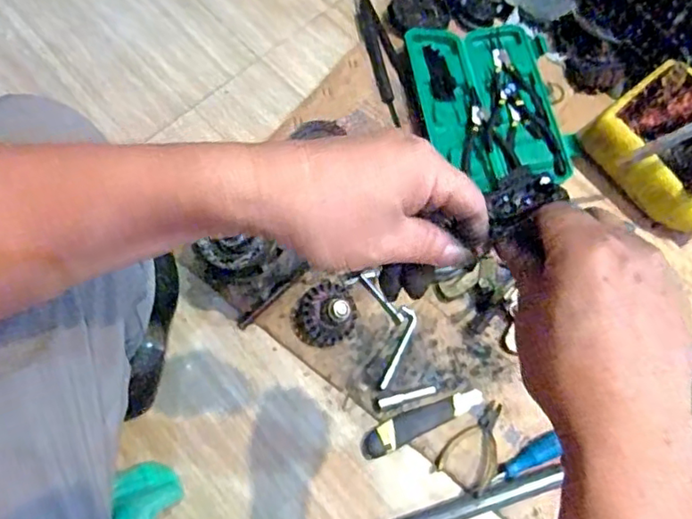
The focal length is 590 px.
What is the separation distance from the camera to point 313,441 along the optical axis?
30.60 inches

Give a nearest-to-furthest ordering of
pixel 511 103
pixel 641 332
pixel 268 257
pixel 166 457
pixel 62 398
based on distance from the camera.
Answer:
pixel 641 332 < pixel 62 398 < pixel 268 257 < pixel 166 457 < pixel 511 103

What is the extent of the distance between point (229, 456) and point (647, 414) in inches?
25.07

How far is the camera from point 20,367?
1.195 feet

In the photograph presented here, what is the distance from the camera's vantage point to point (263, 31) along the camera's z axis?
3.285 feet

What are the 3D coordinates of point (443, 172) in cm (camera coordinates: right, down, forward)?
(4.7, -4.2, 28.6)

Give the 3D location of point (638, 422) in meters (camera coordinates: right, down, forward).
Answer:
(0.115, 0.064, 0.232)

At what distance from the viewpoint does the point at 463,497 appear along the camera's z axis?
740mm

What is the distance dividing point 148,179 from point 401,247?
0.401ft

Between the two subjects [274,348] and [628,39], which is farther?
[628,39]

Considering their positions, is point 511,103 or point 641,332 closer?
point 641,332

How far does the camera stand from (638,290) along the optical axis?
0.247 meters

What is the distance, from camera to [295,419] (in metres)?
0.786

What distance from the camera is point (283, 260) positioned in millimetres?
709

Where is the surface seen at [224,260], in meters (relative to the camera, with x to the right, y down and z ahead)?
(-0.141, 0.002, 0.684)

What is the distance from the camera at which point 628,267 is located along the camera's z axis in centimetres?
24.8

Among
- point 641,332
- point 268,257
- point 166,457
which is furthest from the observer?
point 166,457

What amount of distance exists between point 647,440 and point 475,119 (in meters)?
0.724

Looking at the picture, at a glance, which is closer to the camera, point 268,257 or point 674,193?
point 268,257

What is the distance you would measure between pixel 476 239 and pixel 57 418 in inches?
11.23

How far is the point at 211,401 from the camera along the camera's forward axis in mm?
798

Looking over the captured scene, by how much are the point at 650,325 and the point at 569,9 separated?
0.907 metres

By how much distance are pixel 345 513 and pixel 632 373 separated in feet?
1.959
